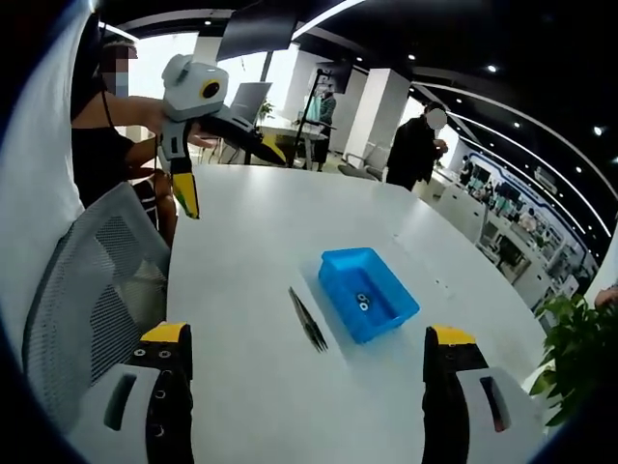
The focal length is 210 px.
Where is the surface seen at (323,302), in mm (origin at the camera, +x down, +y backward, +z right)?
(110, -333, 24)

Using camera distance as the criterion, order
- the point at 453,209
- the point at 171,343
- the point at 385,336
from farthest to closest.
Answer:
the point at 453,209 → the point at 385,336 → the point at 171,343

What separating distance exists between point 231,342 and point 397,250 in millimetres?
469

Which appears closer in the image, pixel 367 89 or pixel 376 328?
pixel 376 328

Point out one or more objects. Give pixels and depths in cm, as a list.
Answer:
- tweezers (307, 320): 29.4 cm
- container (369, 292): 37.4 cm

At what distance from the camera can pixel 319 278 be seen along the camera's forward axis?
0.37 metres

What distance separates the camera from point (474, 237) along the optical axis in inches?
72.52

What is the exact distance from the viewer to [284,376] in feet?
0.70

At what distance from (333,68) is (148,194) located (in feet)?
6.15

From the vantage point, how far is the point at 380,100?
3328mm

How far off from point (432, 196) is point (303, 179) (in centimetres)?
320.1

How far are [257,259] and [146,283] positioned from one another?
0.691 feet

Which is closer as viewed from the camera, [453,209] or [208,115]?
[208,115]

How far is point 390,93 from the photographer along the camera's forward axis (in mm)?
3257

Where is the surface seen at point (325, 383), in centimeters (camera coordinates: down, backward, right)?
(19.1, -21.7, 2.1)

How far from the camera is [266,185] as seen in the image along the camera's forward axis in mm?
652

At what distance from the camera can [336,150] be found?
454.5 centimetres

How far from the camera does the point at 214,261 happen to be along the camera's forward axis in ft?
1.11
